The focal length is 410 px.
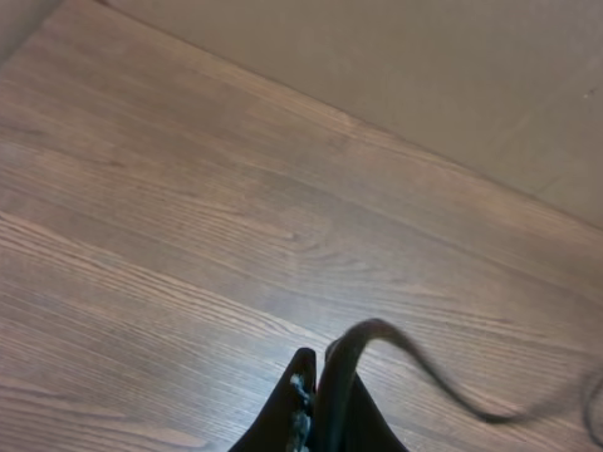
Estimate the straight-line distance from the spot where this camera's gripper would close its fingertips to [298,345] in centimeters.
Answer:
46.2

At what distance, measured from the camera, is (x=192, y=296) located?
0.534m

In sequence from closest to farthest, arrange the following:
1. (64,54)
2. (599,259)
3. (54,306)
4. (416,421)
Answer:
(54,306) < (416,421) < (64,54) < (599,259)

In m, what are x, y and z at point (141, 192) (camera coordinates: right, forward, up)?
(-0.219, 0.575, 0.046)

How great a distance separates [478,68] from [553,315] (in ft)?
1.378

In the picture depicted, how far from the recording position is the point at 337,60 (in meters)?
0.635

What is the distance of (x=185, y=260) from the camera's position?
21.68 inches

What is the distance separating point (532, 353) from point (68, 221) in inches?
27.30

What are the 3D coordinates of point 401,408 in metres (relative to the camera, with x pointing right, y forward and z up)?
(0.134, 0.537, -0.245)

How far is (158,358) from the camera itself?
0.497 meters

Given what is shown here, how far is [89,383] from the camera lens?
1.548ft

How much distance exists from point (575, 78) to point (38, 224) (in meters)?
0.729

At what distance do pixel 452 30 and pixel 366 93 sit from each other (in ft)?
0.563

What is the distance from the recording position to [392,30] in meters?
0.562

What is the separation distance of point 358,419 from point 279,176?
586 mm

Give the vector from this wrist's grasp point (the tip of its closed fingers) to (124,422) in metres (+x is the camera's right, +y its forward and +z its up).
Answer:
(-0.201, 0.369, -0.185)

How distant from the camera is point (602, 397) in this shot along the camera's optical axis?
2.006 feet

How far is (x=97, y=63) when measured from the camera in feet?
2.103

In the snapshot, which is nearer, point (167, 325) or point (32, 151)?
point (167, 325)

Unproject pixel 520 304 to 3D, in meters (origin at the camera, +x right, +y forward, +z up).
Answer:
(0.360, 0.645, -0.129)

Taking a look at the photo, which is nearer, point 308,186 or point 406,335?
point 406,335

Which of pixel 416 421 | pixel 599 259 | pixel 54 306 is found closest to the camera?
pixel 54 306

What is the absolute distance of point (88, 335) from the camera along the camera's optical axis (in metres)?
0.490

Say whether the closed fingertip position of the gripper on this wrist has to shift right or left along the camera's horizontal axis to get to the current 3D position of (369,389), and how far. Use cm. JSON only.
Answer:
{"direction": "right", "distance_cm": 8.7}

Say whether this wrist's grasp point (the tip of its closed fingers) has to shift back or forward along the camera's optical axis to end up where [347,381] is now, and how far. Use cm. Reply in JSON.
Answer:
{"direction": "back", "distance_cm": 2.0}

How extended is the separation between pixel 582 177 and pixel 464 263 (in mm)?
260

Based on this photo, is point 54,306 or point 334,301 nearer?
point 54,306
